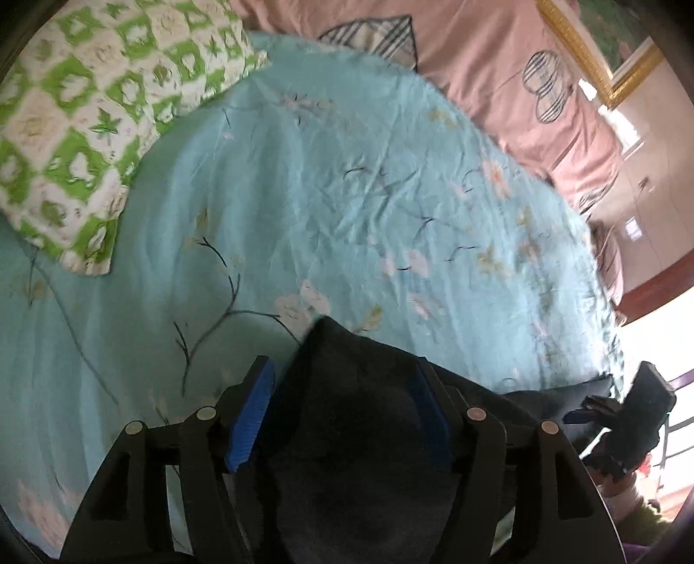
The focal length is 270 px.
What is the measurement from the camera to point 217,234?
175 mm

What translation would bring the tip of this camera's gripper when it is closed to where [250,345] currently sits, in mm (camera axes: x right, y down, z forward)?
(-57, -1, 31)

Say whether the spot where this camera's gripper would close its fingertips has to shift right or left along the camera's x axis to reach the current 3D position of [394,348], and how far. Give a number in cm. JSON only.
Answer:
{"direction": "right", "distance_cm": 3.8}

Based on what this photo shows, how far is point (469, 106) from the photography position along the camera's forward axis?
1.279 ft

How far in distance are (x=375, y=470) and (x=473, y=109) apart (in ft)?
1.94

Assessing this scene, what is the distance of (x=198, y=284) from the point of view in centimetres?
15.9

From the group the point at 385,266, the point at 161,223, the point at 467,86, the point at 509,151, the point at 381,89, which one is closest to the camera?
the point at 161,223

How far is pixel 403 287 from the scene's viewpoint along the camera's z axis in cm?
23.2

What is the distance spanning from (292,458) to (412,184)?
0.966ft

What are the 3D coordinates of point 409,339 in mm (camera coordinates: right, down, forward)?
(57, 39, 216)

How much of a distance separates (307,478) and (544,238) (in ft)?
1.84

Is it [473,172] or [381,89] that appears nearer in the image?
[381,89]

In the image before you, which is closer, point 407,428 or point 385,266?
point 407,428

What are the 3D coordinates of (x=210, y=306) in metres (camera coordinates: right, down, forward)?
(-0.084, 0.009, 0.158)

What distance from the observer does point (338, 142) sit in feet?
0.86

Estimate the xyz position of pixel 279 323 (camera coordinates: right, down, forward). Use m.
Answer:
(-0.041, 0.021, 0.176)

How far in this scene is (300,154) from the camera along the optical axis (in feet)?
0.77

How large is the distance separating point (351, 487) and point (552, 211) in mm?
734

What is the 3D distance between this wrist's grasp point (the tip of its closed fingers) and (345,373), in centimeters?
4.5

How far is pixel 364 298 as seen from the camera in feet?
0.69

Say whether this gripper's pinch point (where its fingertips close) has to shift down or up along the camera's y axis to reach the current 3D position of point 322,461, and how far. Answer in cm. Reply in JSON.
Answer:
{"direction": "down", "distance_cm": 7.2}

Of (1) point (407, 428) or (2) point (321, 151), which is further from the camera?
(2) point (321, 151)

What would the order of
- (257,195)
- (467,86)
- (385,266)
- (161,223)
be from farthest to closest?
1. (467,86)
2. (385,266)
3. (257,195)
4. (161,223)

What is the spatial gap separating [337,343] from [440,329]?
10.8 centimetres

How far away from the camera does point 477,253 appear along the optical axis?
30.2 cm

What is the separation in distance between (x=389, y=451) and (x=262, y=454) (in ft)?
0.27

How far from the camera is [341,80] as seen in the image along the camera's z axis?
0.957ft
